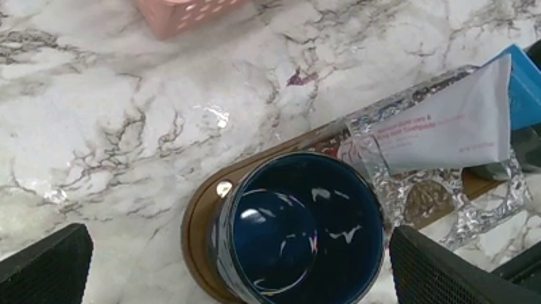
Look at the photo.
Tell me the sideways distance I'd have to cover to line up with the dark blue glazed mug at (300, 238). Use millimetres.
Close to 31 mm right.
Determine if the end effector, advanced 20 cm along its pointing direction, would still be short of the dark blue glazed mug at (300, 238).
no
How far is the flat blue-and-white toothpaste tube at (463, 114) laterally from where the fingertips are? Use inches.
Roughly 4.1 in right for the flat blue-and-white toothpaste tube at (463, 114).
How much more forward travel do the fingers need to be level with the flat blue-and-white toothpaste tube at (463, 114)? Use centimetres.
10.3 cm ahead.
